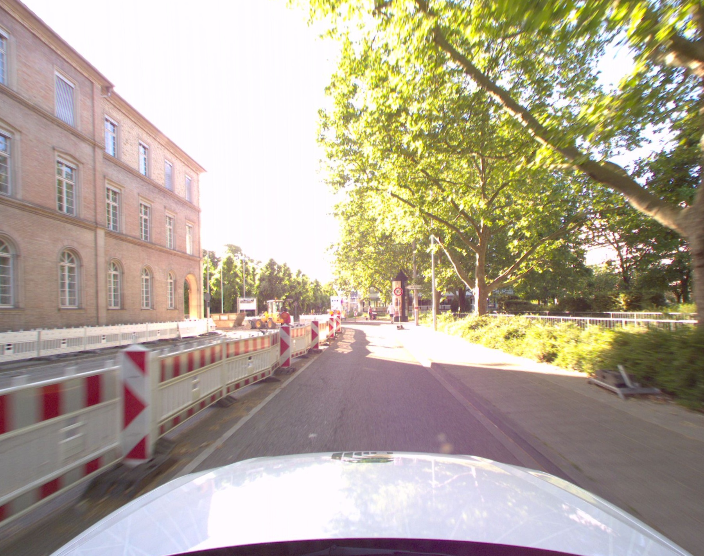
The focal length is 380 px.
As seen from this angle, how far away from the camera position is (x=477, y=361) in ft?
32.0

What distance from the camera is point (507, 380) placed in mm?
7136

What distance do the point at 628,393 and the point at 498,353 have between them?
5.82 metres

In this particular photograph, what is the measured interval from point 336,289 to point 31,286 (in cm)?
4792

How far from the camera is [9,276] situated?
15.0m

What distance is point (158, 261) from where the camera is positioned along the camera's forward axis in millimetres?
25690

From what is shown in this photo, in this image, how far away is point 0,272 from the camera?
49.1ft

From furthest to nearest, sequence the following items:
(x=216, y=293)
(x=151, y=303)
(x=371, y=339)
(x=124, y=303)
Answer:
(x=216, y=293), (x=151, y=303), (x=124, y=303), (x=371, y=339)

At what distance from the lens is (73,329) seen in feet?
57.8

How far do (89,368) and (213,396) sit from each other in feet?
28.3

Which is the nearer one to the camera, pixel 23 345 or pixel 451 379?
pixel 451 379

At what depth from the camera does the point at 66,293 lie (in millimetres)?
17644

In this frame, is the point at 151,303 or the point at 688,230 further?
the point at 151,303

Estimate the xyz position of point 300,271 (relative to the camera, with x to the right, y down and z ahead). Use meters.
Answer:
(-10.40, -1.19, 77.69)

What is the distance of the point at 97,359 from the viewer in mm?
14866

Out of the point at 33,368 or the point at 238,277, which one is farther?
the point at 238,277

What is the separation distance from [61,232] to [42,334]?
6.00m

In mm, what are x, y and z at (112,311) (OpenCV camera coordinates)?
(-13028, 1844, 20807)

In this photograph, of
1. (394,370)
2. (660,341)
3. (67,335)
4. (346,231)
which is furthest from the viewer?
(346,231)

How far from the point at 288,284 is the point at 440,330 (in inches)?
1565

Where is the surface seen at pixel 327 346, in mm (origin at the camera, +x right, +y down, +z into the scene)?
(-1043, 2944, 16243)

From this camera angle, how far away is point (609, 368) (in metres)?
6.11

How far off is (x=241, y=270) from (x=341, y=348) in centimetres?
4619
